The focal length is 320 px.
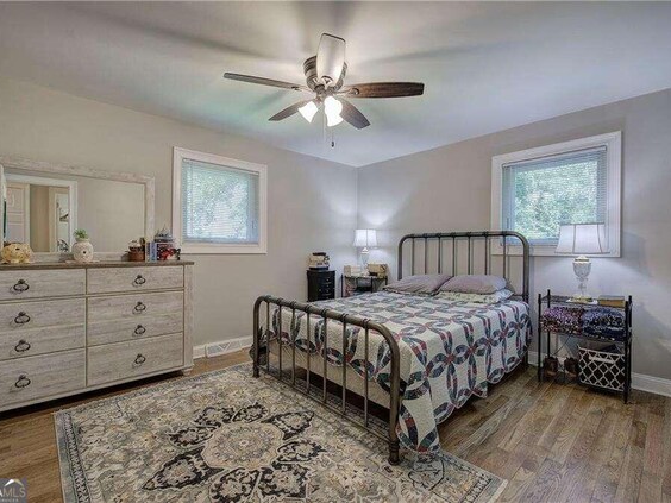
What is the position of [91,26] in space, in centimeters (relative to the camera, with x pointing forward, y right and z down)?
(192, -148, -136)

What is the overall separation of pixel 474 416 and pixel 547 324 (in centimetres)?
117

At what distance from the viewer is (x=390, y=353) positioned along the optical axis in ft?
5.74

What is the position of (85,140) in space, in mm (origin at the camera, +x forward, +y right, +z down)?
(2809, -2217, -977)

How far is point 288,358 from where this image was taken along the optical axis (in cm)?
298

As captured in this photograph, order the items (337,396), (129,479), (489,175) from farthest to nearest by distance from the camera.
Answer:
(489,175)
(337,396)
(129,479)

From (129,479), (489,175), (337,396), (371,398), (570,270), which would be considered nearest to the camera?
(129,479)

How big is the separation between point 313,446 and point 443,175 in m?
3.38

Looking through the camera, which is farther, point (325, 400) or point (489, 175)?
point (489, 175)

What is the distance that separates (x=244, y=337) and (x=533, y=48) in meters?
3.75

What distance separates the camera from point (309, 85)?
2.13 m

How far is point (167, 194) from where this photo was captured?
327cm

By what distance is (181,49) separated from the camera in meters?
2.13

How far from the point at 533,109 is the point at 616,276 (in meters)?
1.67

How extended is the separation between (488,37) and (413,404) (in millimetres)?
2218

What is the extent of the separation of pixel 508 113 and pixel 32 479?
4312 mm

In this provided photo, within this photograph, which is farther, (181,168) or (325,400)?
(181,168)

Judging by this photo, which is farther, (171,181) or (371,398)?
(171,181)

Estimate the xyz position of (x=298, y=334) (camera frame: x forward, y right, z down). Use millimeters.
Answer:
(2475, -293, 649)

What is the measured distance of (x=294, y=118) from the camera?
320cm

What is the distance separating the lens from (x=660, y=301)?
2603mm

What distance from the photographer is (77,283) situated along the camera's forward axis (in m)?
2.41

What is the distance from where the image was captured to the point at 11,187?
2.48 m
